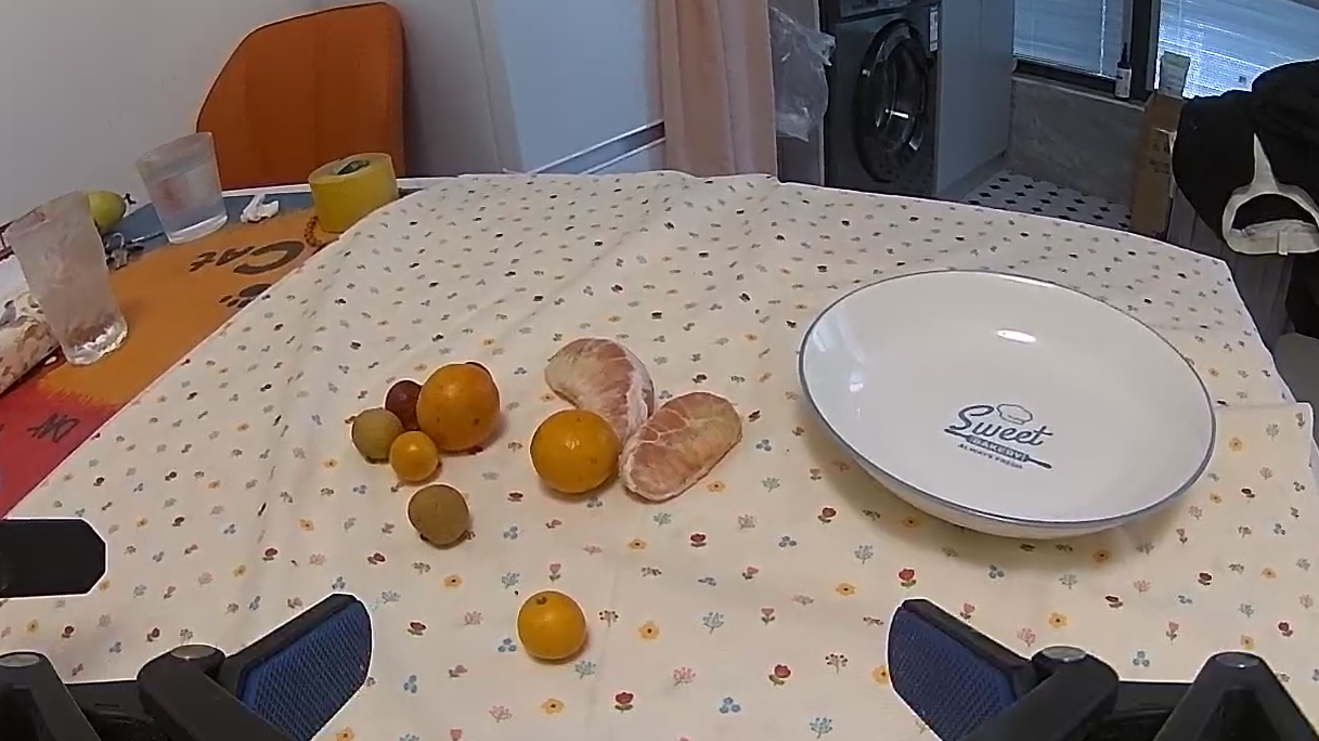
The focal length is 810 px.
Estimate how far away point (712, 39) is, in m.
1.305
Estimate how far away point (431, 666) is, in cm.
29.0
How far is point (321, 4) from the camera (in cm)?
132.3
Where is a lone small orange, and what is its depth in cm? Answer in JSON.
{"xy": [551, 625], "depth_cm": 28.6}
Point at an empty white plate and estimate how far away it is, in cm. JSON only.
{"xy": [1145, 387], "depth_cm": 35.3}
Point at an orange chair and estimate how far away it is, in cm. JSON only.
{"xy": [306, 88], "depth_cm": 123.2}
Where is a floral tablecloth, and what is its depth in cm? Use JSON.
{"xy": [711, 259], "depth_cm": 55.4}
